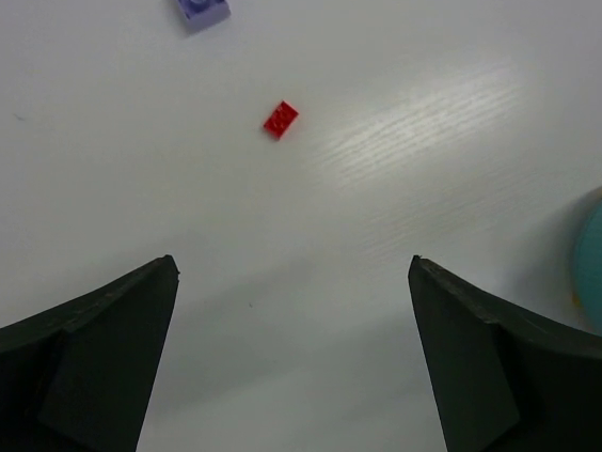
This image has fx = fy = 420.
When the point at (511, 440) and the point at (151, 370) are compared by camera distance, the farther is the point at (151, 370).
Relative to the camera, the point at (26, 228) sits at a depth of 12.3 inches.
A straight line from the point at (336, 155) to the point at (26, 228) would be 9.4 inches long.
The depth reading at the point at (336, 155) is 12.5 inches.
